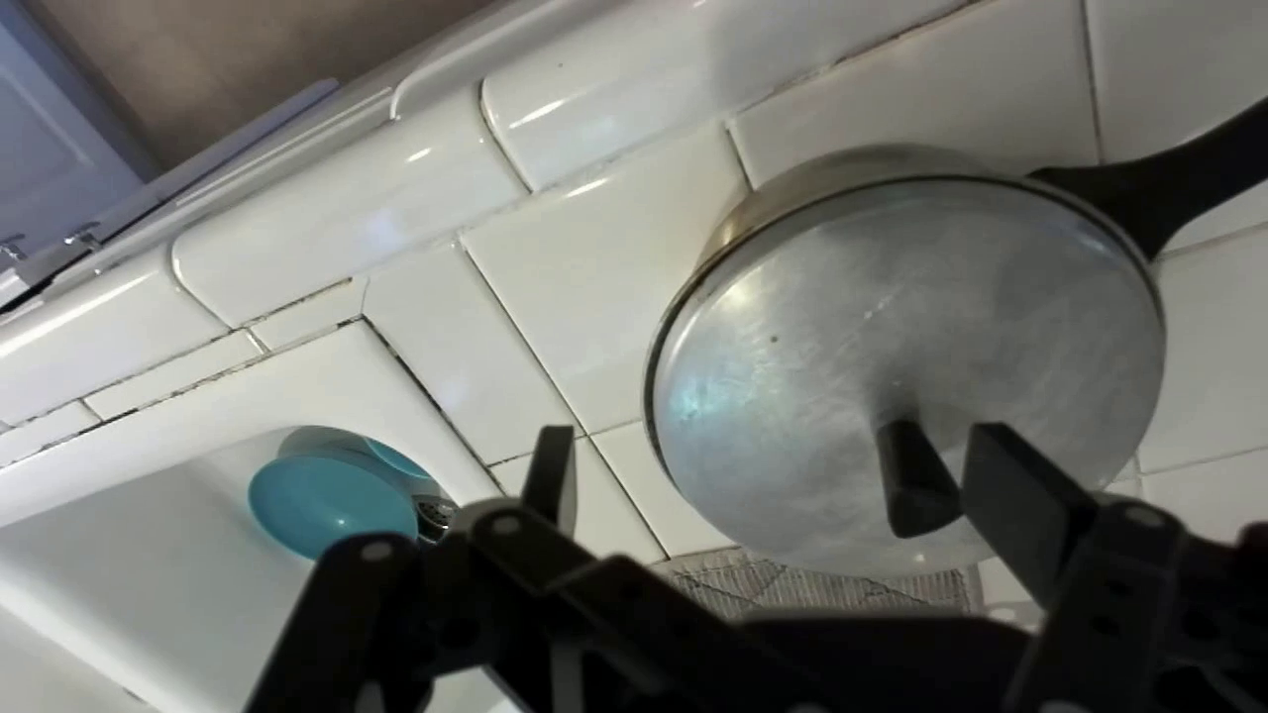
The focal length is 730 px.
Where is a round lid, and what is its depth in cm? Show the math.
Location: (935, 303)
Edge pixels: (649, 428), (1163, 325)
Size in pixels = √((1163 - 649)² + (428 - 325)²) = 524 px
Real size ≈ 14.9 cm
Distance from the camera = focal length × real size / size in pixels = 730 × 14.9 / 524 = 20.8 cm
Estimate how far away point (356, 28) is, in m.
1.127
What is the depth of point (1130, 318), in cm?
19.6
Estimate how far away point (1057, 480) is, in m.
0.130
